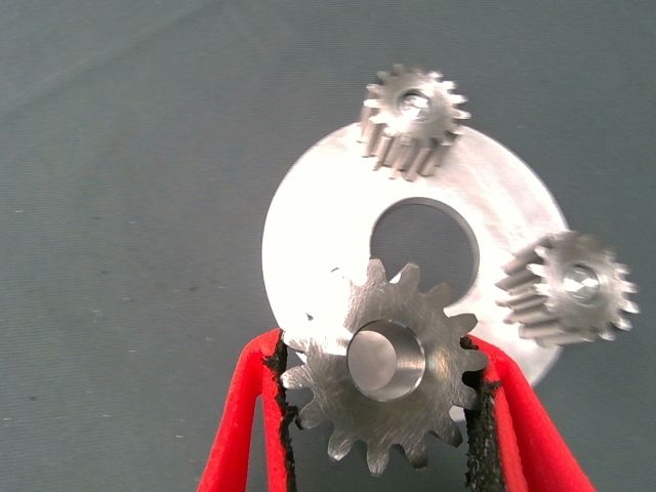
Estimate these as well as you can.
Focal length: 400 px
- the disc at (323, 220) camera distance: 17 cm
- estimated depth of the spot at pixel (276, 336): 8 cm
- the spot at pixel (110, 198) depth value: 17 cm
